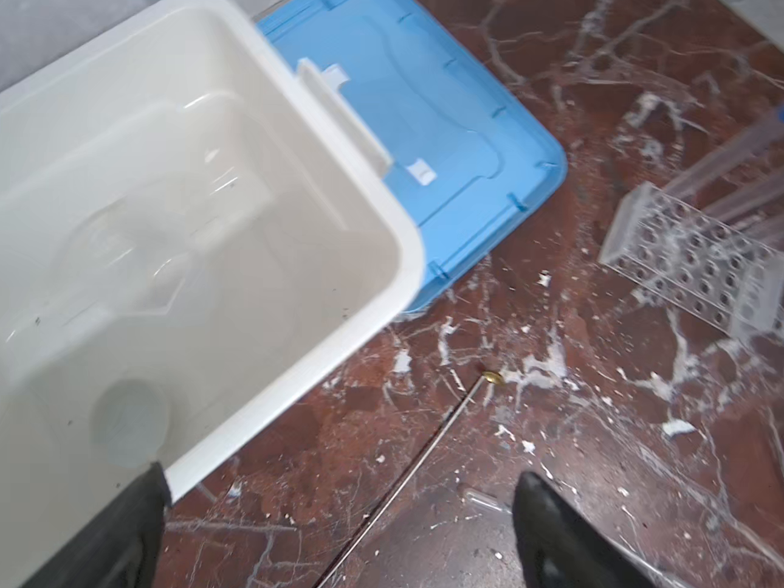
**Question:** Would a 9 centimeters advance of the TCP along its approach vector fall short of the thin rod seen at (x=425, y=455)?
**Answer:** Yes

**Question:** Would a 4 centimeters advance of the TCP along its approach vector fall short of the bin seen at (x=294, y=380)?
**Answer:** Yes

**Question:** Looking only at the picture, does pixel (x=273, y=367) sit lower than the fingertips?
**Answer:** No.

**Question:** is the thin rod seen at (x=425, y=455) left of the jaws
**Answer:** No

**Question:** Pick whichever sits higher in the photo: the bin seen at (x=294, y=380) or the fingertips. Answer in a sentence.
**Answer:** The bin seen at (x=294, y=380) is higher in the photo.

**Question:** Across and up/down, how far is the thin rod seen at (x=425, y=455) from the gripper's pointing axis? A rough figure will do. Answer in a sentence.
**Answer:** In the end effector's frame, pointing the fingers straight at the thin rod seen at (x=425, y=455) calls for a shift of 8 centimeters right and 20 centimeters down.

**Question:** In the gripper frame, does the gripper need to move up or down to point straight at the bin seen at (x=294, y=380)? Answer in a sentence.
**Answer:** To aim directly at the bin seen at (x=294, y=380), the end effector must shift, in its own frame, down.

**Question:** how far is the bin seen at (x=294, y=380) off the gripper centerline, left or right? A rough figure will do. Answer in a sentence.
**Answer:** Compared with the fingertips, the bin seen at (x=294, y=380) sits off to the side by 2 centimeters left.

